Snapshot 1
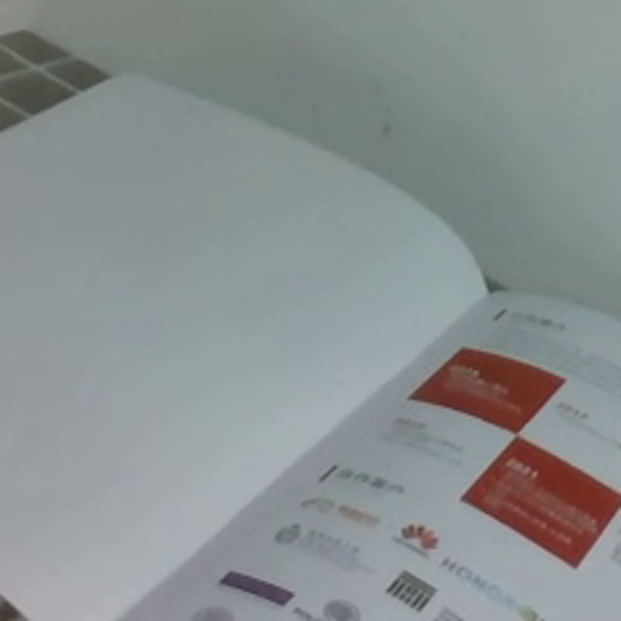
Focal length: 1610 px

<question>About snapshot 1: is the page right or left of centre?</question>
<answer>right</answer>
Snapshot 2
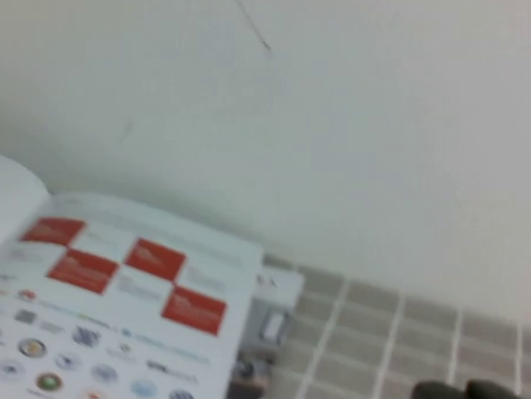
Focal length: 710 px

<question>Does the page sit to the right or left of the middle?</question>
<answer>left</answer>
